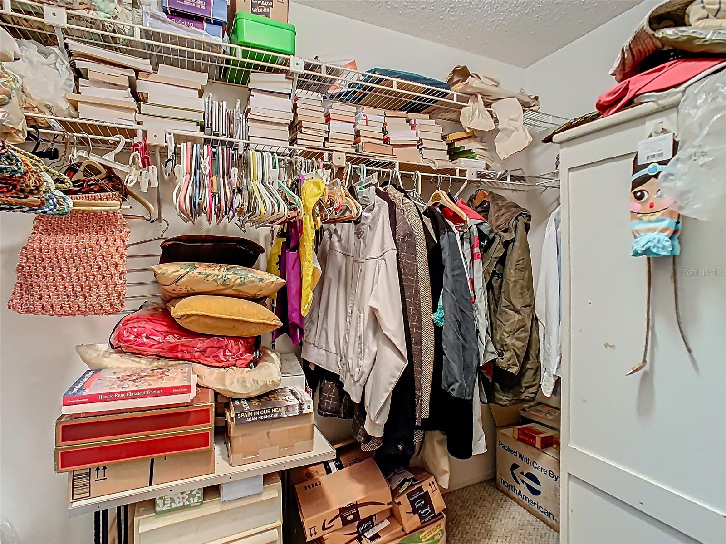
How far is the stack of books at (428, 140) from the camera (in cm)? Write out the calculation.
Endpoints: (422, 114), (440, 162)
True span ≈ 23.9 cm
Apparent span = sqrt((440 - 422)^2 + (162 - 114)^2) = 51 px
Focal length ≈ 380 px
Distance from the camera = focal length * true span / apparent span = 380 * 23.9 / 51 = 178.1 cm
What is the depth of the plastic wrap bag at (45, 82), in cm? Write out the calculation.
Endpoints: (17, 40), (75, 113)
True span ≈ 28.7 cm
Apparent span = sqrt((75 - 17)^2 + (113 - 40)^2) = 93 px
Distance from the camera = focal length * true span / apparent span = 380 * 28.7 / 93 = 117.3 cm
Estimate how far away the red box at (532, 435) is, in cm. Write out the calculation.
Endpoints: (513, 427), (558, 445)
True span ≈ 24.6 cm
Apparent span = sqrt((558 - 513)^2 + (445 - 427)^2) = 48 px
Distance from the camera = focal length * true span / apparent span = 380 * 24.6 / 48 = 194.8 cm
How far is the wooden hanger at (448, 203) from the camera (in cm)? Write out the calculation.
Endpoints: (429, 197), (468, 220)
True span ≈ 20.5 cm
Apparent span = sqrt((468 - 429)^2 + (220 - 197)^2) = 45 px
Distance from the camera = focal length * true span / apparent span = 380 * 20.5 / 45 = 173.1 cm
